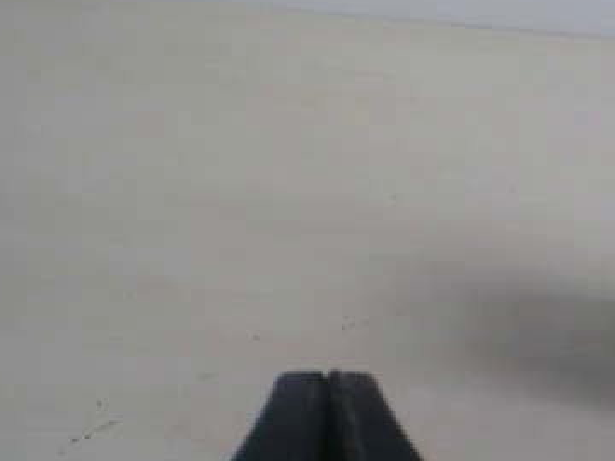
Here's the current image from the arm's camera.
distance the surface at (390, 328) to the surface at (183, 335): 9.1 cm
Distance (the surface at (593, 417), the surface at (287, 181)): 21.0 cm
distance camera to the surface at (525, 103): 55.4 cm
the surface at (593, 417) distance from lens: 33.5 cm
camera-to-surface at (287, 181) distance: 47.0 cm
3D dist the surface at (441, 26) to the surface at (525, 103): 13.3 cm
